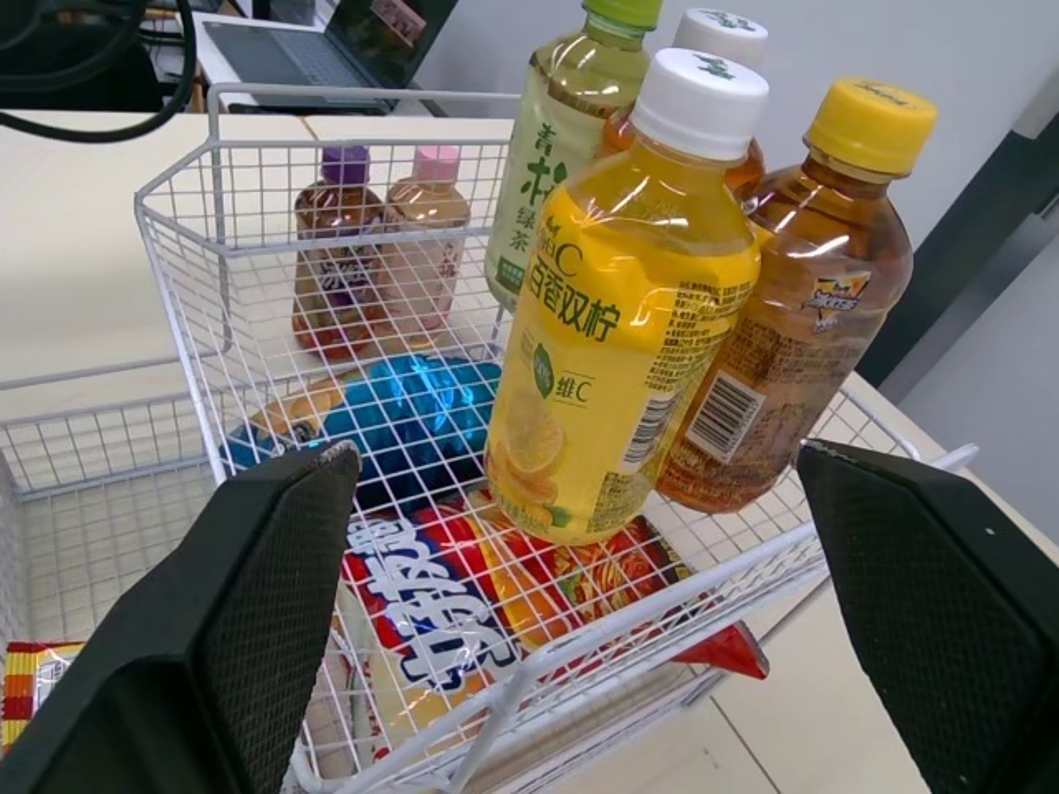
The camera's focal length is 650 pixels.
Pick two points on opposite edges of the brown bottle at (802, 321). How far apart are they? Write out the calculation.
True size ≈ 16.3 cm
Edge pixels: (734, 510), (888, 86)
Apparent size = √((888 − 734)² + (510 − 86)²) = 451 px
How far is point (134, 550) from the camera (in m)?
0.356
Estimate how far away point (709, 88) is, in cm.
14.7
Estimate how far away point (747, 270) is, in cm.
17.2
